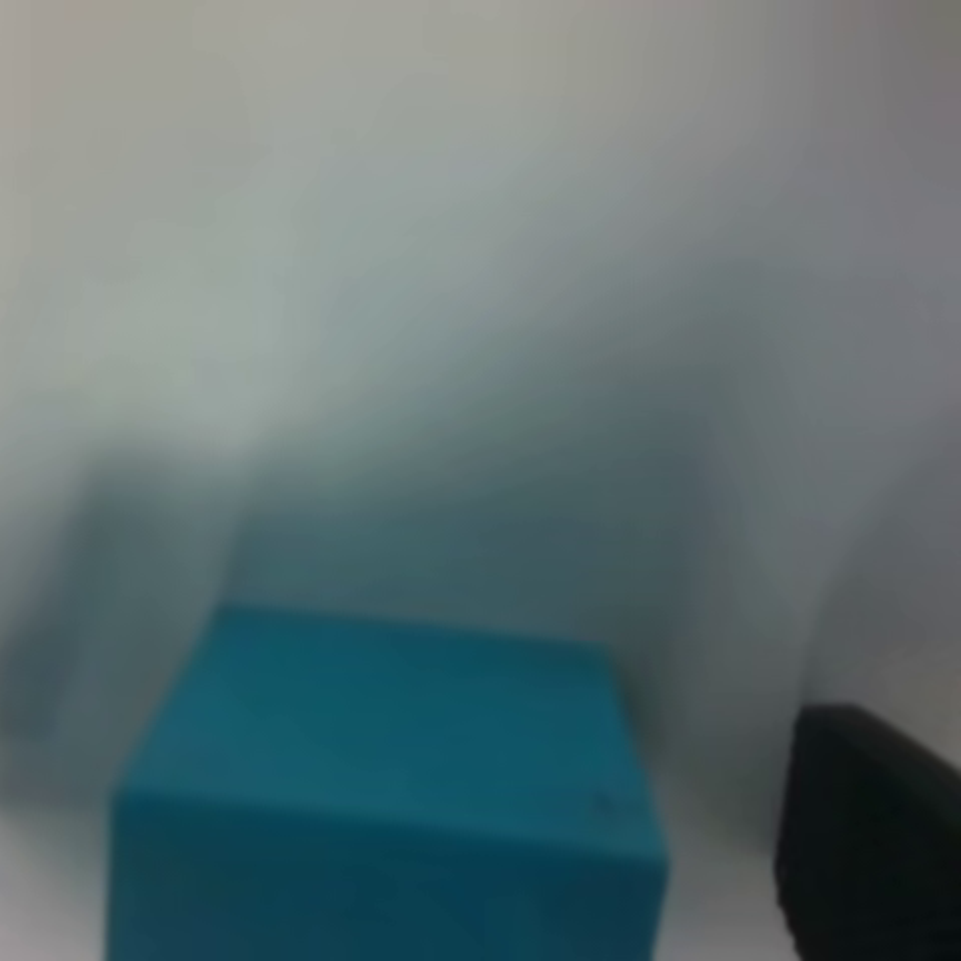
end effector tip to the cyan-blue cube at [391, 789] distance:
32 millimetres
